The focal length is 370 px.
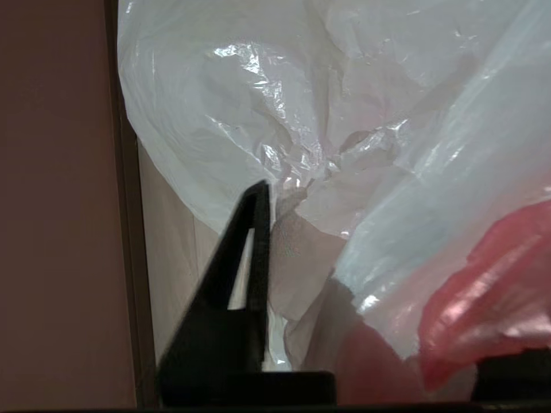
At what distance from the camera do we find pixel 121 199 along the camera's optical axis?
2.473 feet

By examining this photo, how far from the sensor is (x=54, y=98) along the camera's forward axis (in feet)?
2.338

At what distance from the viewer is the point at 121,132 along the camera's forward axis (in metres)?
0.767

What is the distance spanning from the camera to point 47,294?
68.9 cm

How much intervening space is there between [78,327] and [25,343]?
8.2 centimetres

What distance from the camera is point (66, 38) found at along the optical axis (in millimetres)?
727

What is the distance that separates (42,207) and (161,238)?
0.835ft

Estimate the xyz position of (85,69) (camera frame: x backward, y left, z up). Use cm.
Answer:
(-73.8, 36.7, 26.6)

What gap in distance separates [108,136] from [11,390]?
0.477m

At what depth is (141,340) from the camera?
755 mm

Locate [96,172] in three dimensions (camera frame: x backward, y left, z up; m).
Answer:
(-0.737, 0.345, 0.065)

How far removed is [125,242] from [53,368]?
0.826 ft

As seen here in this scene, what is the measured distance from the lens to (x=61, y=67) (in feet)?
2.364

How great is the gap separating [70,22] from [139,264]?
484 millimetres

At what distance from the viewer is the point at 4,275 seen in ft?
2.167

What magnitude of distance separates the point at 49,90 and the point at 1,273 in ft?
1.104

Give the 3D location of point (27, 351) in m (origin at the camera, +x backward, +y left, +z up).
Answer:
(-0.670, 0.431, -0.254)

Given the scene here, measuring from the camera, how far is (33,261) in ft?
2.237
